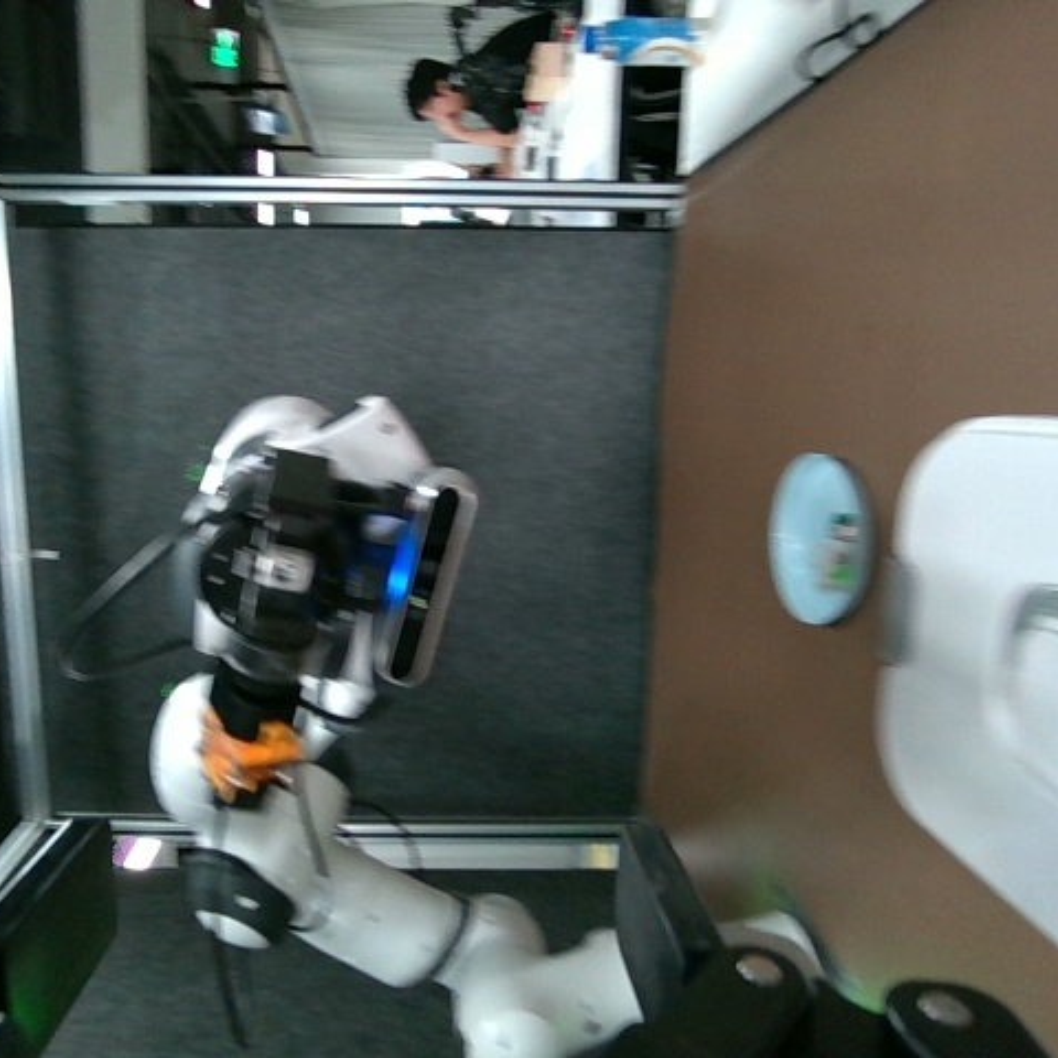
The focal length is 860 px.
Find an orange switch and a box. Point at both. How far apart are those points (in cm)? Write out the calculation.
Orange switch: pixel (247, 752), depth ≈ 55.0 cm
Box: pixel (1023, 660), depth ≈ 40.7 cm
Offset across the image ≈ 41.2 cm
Depth offset = 55.0 - 40.7 = 14.3 cm
Total distance = √(offset across the image² + depth offset²) = √(41.2² + 14.3²) = 43.6 cm
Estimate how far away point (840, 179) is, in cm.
90.1
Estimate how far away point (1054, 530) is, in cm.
38.6
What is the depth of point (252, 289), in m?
1.551
